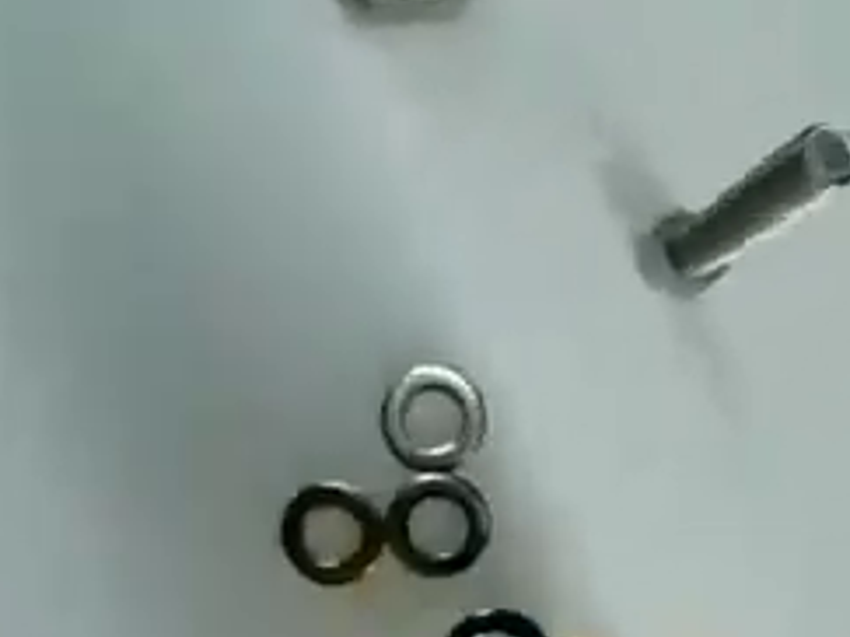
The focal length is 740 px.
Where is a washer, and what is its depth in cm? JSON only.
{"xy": [428, 379], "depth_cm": 13.8}
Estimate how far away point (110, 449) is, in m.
0.134
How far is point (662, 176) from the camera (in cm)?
14.5
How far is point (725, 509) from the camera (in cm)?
13.7
